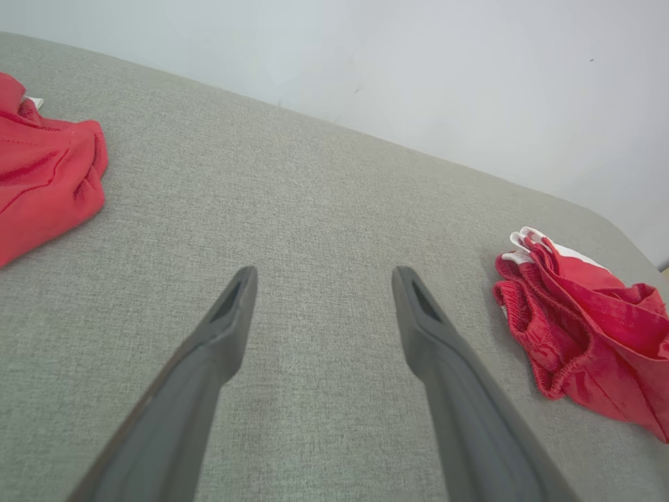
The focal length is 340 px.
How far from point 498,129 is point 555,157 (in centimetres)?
17.0

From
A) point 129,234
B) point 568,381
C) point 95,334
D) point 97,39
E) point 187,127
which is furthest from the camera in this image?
point 97,39

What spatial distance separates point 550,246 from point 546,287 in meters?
0.039

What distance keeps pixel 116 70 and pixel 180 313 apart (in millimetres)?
285

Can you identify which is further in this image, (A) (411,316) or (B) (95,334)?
(B) (95,334)

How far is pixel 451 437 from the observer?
6.6 centimetres

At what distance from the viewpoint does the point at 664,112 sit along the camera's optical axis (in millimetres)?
673

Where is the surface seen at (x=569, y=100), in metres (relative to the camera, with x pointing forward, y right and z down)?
(0.628, 0.436, -0.280)

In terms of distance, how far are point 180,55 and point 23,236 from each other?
441mm

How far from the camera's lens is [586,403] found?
249mm

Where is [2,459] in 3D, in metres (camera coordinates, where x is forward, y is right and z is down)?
(0.122, -0.129, 0.082)

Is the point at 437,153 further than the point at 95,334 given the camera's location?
Yes

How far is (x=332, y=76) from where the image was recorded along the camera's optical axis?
0.541 m

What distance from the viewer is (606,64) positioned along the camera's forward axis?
1.919 feet

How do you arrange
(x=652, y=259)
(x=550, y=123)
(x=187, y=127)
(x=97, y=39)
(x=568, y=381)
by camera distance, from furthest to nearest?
1. (x=652, y=259)
2. (x=550, y=123)
3. (x=97, y=39)
4. (x=187, y=127)
5. (x=568, y=381)

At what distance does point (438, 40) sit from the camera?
1.711 feet

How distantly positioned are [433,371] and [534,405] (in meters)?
0.221

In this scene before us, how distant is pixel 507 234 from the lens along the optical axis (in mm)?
377

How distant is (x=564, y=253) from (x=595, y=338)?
93 mm

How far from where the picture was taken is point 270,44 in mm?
492

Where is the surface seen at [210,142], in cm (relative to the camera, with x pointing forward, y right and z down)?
(27.9, -10.5, -9.1)

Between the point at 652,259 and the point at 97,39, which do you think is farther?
the point at 652,259

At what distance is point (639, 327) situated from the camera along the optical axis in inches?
9.87
